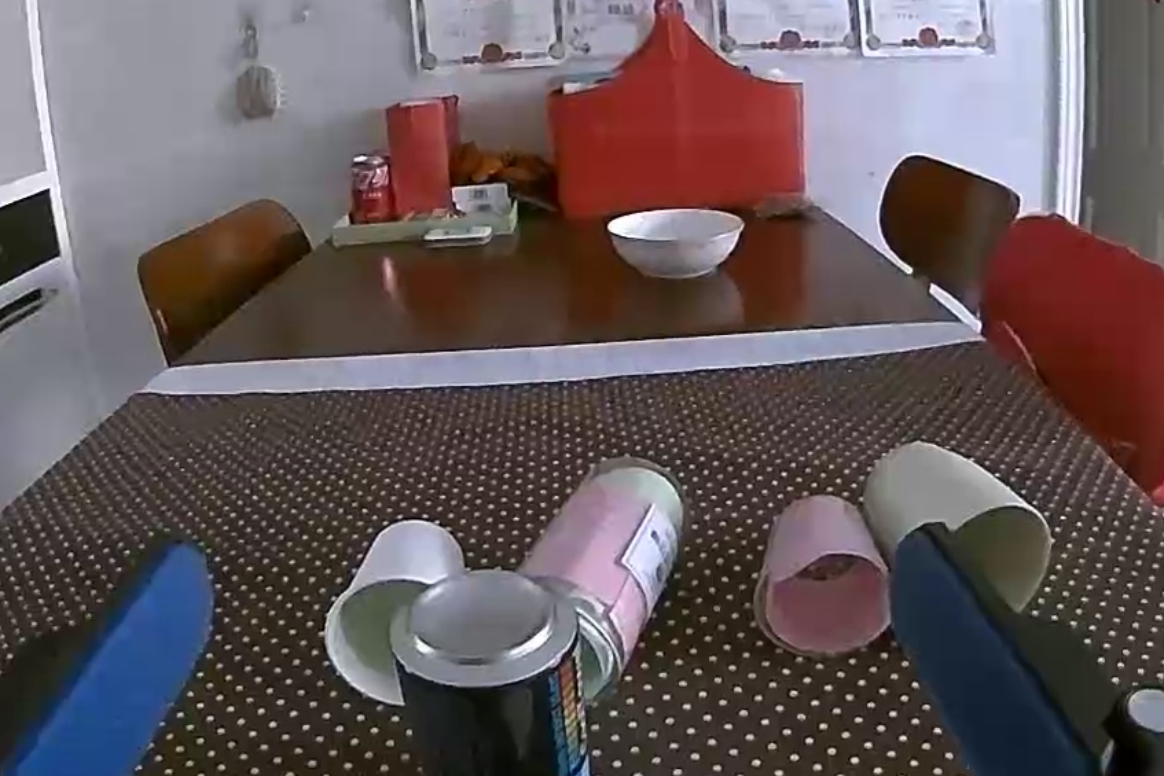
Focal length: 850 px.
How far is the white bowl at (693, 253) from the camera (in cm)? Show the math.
True size ≈ 15.1 cm
Edge pixels: (612, 243), (737, 243)
Apparent size = 737 − 612 = 125 px
Depth = focal length × true size / apparent size = 850 × 15.1 / 125 = 102.7 cm
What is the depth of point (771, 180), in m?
1.333
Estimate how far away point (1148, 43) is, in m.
1.923
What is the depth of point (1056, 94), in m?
1.449
